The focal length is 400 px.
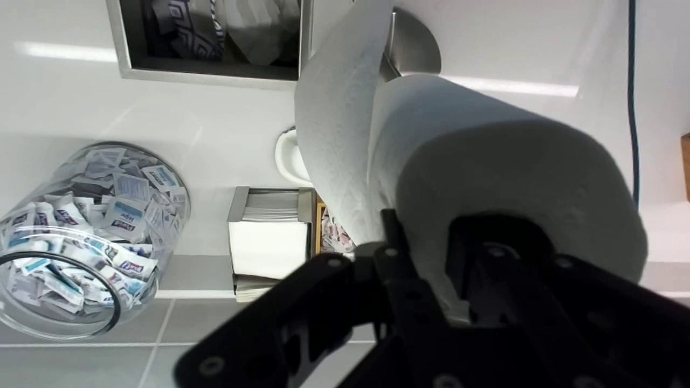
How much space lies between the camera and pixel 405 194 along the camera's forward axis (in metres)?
0.147

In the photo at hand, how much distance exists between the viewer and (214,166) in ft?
2.294

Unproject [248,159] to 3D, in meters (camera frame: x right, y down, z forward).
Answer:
(-0.174, -0.064, 0.698)

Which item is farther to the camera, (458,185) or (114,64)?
(114,64)

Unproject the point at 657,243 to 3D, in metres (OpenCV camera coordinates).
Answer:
(0.709, 0.109, 0.905)

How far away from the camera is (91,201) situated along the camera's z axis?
533 mm

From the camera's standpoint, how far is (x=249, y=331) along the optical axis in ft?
0.299

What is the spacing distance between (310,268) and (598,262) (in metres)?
0.103

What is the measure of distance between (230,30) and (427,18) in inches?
14.39

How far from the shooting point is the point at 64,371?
1.944ft

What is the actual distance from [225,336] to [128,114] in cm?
65.6

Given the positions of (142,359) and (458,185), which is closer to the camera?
(458,185)

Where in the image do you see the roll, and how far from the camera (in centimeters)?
(539, 178), 13.9 centimeters

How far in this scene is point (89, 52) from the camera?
22.91 inches

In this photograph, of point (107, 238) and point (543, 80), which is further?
point (543, 80)

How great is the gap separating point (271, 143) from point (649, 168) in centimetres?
74.6

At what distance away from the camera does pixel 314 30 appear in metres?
0.595

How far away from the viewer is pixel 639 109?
0.719m
